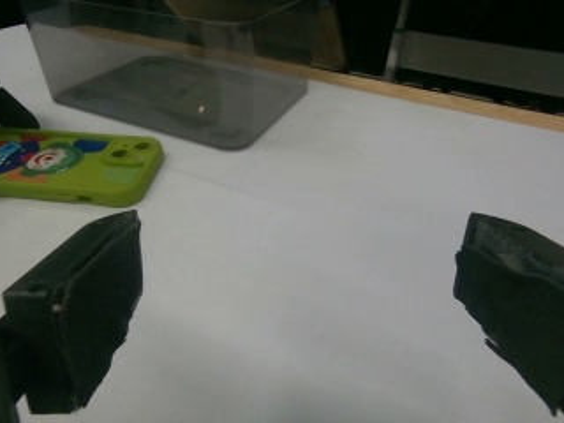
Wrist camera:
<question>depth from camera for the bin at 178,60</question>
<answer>~11.0 inches.</answer>
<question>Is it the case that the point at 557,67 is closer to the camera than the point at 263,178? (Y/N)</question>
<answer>N.</answer>
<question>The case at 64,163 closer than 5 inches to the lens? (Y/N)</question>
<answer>N.</answer>
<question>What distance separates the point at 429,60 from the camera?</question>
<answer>~63.3 inches.</answer>
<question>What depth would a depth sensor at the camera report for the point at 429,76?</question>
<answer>~65.7 inches.</answer>
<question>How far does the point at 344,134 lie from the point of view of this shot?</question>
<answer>~13.7 inches.</answer>
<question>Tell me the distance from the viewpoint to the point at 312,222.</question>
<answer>~9.9 inches.</answer>
